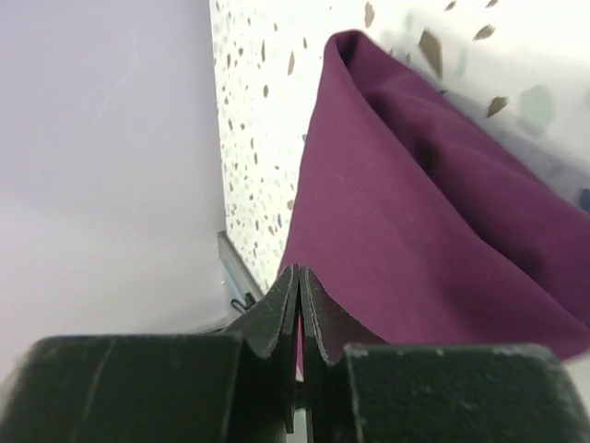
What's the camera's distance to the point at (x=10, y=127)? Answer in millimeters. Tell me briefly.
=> Depth: 562 millimeters.
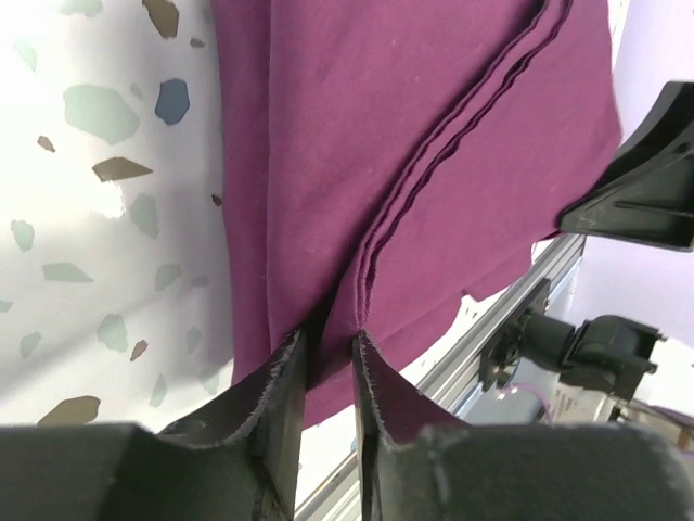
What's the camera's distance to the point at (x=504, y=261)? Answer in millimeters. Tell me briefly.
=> Depth: 264 millimeters.
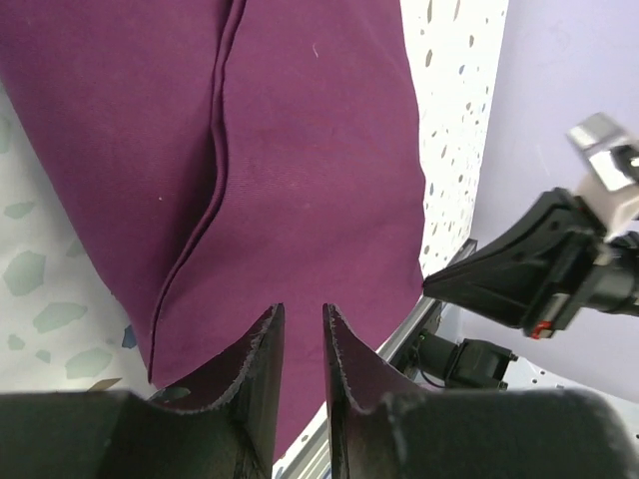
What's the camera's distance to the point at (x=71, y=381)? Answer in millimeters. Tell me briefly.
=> Depth: 188 millimeters.
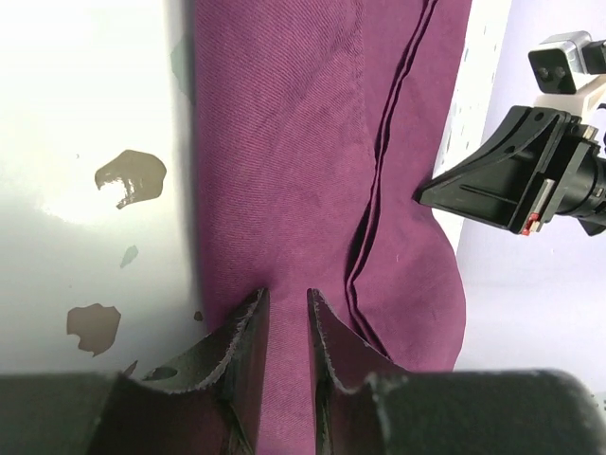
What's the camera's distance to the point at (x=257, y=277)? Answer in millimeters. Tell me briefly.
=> Depth: 138 millimeters.
